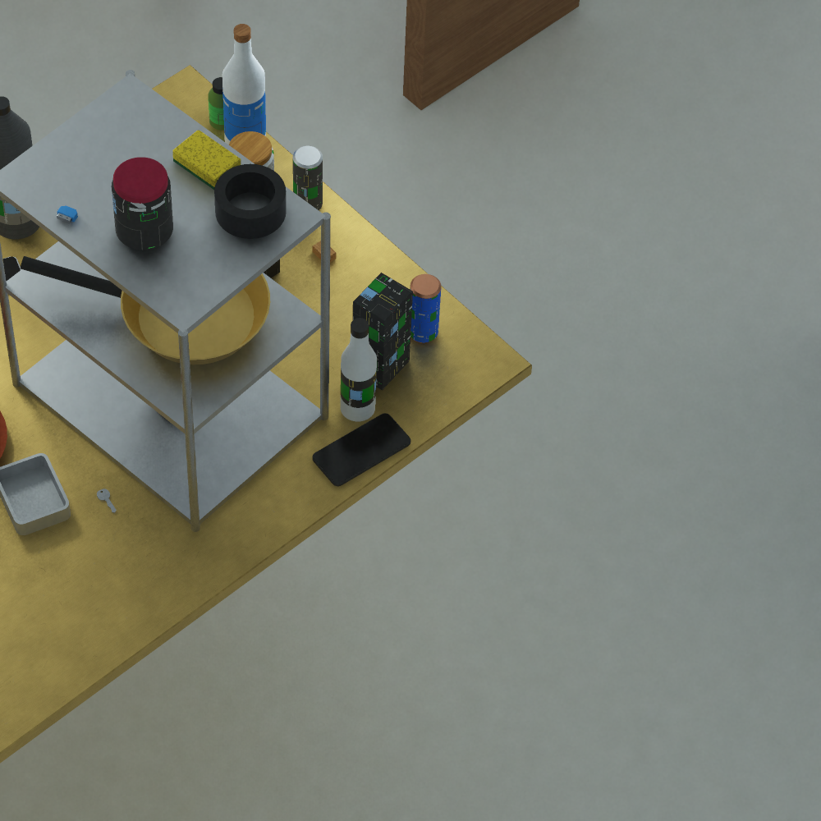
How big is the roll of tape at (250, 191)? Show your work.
Actual size ≈ 11.9 cm
Opposite edges: (250, 164), (250, 238)
Apparent size = 238 - 164 = 74 px
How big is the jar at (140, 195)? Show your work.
Actual size ≈ 14.1 cm
Opposite edges: (138, 158), (145, 248)
Apparent size = √((145 - 138)² + (248 - 158)²) = 90 px
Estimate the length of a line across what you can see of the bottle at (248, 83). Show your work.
Actual size ≈ 7.4 cm
Opposite edges: (222, 84), (264, 83)
Apparent size = √((264 - 222)² + (84 - 83)²) = 42 px
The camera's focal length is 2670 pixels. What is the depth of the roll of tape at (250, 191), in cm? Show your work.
Distance from the camera = focal length · actual size / apparent size = 2670 · 11.9 / 74 = 429.4 cm
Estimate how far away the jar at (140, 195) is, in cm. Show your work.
Distance from the camera = focal length · actual size / apparent size = 2670 · 14.1 / 90 = 418.3 cm
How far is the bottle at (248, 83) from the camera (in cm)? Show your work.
Distance from the camera = focal length · actual size / apparent size = 2670 · 7.4 / 42 = 470.4 cm
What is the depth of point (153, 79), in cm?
618.6
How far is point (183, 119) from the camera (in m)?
4.214
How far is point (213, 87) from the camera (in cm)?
484.3
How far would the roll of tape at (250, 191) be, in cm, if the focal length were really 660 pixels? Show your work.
Distance from the camera = focal length · actual size / apparent size = 660 · 11.9 / 74 = 106.1 cm
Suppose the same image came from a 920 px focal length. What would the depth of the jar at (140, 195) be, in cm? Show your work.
Distance from the camera = focal length · actual size / apparent size = 920 · 14.1 / 90 = 144.1 cm
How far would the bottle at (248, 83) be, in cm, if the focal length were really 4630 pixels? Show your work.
Distance from the camera = focal length · actual size / apparent size = 4630 · 7.4 / 42 = 815.8 cm
